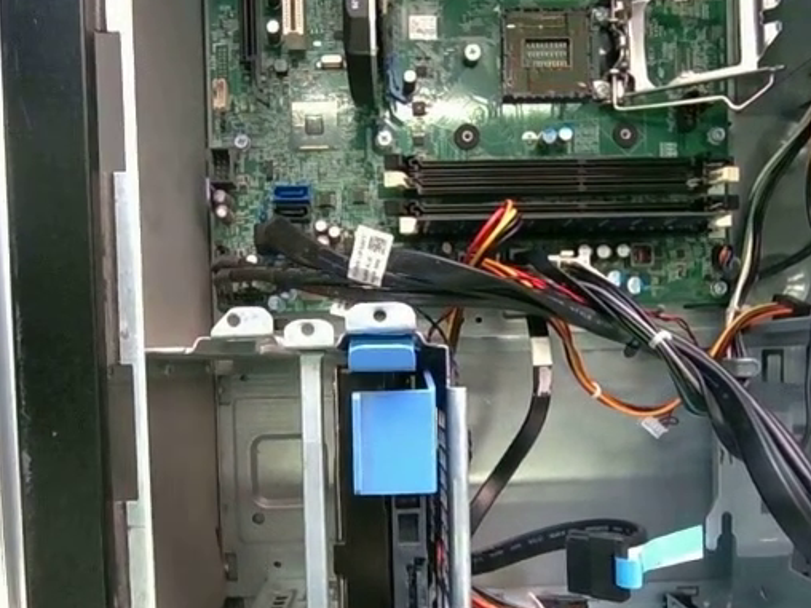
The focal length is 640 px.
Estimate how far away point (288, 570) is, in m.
0.314
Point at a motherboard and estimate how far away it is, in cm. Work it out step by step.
Location: (398, 117)
Endpoints: (209, 153), (727, 153)
Size in the image = 727 - 209 = 518 px
True size ≈ 24.1 cm
Distance from the camera = focal length * true size / size in the image = 640 * 24.1 / 518 = 29.8 cm
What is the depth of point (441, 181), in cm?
28.5
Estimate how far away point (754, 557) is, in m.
0.288
